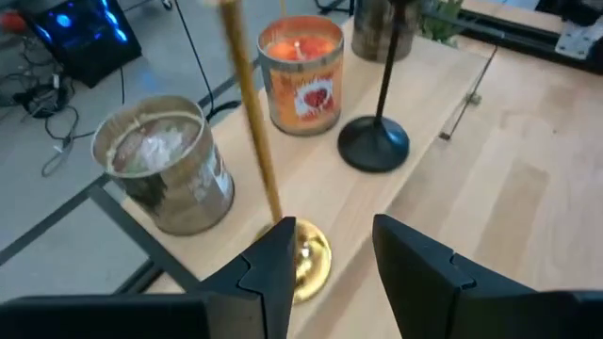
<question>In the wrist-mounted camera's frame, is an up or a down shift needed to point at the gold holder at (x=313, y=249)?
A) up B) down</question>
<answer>B) down</answer>
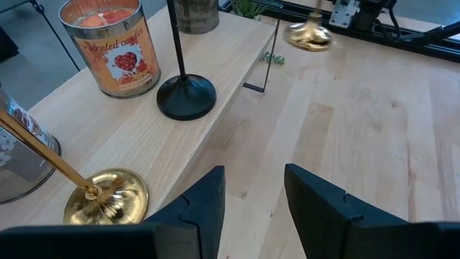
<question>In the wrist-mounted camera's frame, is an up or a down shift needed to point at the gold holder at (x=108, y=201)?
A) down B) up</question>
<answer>A) down</answer>
